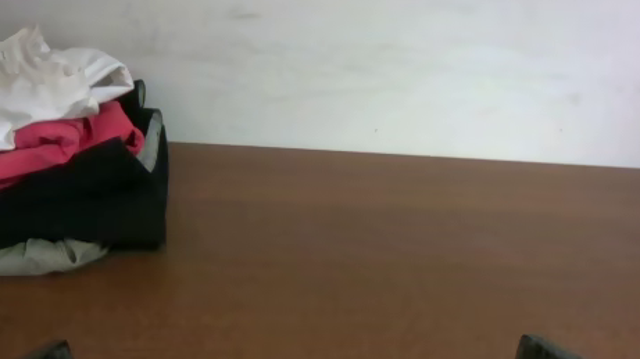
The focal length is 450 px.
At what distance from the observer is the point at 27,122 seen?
0.38m

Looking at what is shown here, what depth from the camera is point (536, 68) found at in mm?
611

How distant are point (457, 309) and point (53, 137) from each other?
14.76 inches

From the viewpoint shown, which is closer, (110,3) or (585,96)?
(110,3)

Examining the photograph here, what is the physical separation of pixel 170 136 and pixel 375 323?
1.323 ft

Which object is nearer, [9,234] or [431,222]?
[9,234]

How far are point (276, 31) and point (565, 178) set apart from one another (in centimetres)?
43.9

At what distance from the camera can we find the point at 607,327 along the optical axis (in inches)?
14.64

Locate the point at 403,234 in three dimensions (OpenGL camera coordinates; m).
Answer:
(0.085, -0.057, -0.464)

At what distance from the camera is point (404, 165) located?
0.62m

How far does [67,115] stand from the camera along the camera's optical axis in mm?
387

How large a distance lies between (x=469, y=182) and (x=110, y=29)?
489 mm

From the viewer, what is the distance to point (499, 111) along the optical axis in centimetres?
63.6

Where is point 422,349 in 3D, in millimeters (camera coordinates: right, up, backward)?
(75, -126, -329)

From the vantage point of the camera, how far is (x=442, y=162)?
0.64 meters

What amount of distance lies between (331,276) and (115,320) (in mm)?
177

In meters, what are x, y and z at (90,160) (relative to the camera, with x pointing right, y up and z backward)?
(-0.204, 0.017, -0.392)

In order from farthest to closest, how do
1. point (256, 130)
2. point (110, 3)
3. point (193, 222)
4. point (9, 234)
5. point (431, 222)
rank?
point (256, 130), point (110, 3), point (431, 222), point (193, 222), point (9, 234)

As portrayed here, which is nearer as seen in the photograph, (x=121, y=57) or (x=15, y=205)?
(x=15, y=205)

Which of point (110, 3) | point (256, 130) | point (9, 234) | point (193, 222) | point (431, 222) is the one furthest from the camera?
point (256, 130)

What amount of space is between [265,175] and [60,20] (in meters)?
0.31

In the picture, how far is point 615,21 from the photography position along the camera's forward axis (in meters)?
0.59

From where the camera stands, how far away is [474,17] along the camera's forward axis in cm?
57.5
